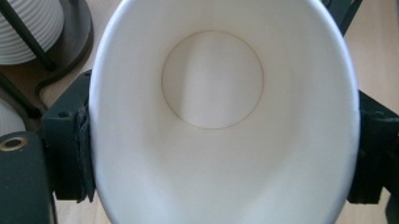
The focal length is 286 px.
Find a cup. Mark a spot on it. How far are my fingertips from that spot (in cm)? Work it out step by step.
Where the fingertips would meet: pixel (201, 86), depth ~ 11.2 cm
Cup: pixel (213, 121), depth ~ 13.1 cm
Forward = object depth - fingertip depth = 13.1 - 11.2 = 1.9 cm
Right of the fingertips ~ 0.7 cm
Down from the fingertips ~ 1.6 cm
Distance = sqrt(forward**2 + right**2 + down**2) = sqrt(1.9**2 + 0.7**2 + 1.6**2) = 2.6 cm
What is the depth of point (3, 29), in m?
0.179
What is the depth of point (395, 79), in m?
0.263
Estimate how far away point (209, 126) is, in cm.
13.2
